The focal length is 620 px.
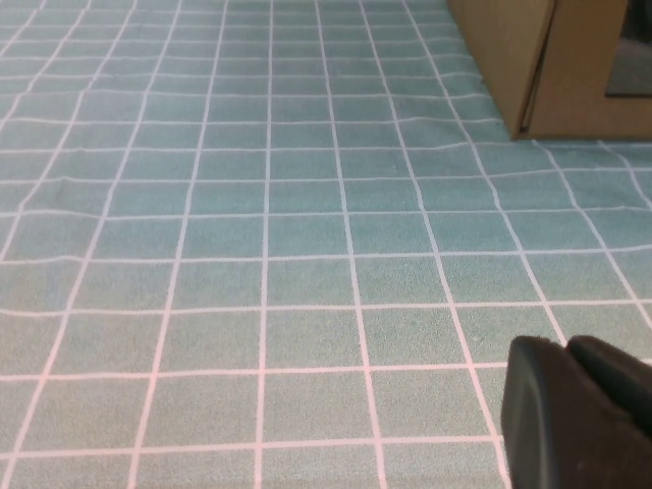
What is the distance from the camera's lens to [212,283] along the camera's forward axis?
28.0cm

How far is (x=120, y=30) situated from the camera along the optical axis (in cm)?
52.4

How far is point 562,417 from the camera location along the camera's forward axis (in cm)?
8.8

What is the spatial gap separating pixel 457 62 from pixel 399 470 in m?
0.34

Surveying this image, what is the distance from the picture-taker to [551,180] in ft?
1.12

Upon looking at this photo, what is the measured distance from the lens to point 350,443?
216 mm

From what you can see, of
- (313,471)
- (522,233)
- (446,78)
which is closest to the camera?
(313,471)

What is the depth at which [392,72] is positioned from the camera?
449mm

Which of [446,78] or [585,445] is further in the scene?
[446,78]

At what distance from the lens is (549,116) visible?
364 mm

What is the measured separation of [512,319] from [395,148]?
0.14 m

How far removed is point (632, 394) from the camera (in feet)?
0.31

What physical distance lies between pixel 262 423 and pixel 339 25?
390 mm

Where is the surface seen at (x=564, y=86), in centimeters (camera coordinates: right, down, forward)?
(13.3, -9.2, 35.1)

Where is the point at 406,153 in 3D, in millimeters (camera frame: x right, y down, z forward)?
(46, -57, 364)

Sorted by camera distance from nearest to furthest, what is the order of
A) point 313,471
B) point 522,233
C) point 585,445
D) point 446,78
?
point 585,445
point 313,471
point 522,233
point 446,78

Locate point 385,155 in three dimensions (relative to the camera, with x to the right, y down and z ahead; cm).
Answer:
(3.4, -5.6, 36.3)

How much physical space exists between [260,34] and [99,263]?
291 millimetres

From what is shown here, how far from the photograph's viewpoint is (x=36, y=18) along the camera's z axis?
1.808ft

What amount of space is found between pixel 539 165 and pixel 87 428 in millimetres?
268

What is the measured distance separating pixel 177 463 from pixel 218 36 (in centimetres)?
38.9

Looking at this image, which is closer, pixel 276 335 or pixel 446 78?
pixel 276 335

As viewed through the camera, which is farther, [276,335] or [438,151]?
[438,151]
